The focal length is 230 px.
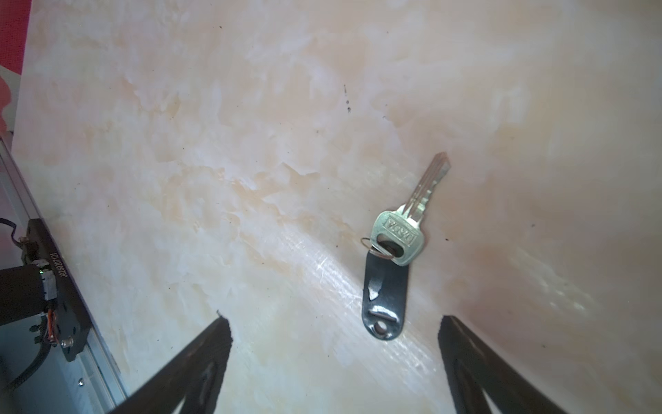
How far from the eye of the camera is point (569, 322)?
0.301ft

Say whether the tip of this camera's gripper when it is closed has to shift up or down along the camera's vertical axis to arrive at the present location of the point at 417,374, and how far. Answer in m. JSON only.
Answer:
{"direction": "down", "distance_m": 0.034}

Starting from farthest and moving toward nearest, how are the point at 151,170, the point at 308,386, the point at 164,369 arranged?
the point at 151,170 > the point at 308,386 > the point at 164,369

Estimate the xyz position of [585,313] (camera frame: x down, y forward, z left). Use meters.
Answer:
(0.042, 0.090, -0.097)

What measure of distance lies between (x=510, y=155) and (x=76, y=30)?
1.468 feet

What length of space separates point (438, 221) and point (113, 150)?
31.8cm

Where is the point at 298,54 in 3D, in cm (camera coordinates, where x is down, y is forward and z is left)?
(-8.2, 14.1, 2.2)

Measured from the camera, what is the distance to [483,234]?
0.336 feet

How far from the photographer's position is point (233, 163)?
0.17m

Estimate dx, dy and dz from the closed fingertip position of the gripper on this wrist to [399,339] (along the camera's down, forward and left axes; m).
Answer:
(0.019, 0.027, -0.035)

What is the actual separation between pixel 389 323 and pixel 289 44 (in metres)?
0.16

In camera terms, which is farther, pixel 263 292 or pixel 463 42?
pixel 263 292

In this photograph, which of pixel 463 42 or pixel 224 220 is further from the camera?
pixel 224 220

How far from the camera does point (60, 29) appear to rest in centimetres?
28.8

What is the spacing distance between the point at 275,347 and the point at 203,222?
10.4 cm

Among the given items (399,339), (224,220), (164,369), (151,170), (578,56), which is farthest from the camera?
(151,170)

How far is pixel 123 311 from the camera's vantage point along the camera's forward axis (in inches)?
9.67

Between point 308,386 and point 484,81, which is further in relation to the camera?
point 308,386

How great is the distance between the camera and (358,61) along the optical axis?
12.5cm

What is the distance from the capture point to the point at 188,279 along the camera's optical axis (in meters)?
0.20

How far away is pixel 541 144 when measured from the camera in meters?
0.09

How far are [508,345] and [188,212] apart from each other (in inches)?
8.77

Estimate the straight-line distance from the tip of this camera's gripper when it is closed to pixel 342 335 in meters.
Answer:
0.05

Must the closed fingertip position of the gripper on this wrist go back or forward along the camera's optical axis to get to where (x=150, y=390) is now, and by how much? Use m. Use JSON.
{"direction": "back", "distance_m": 0.035}

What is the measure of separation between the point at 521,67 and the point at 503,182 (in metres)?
0.04

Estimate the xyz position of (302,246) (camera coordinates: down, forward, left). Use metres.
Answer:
(0.029, 0.145, 0.020)

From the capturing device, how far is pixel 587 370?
90mm
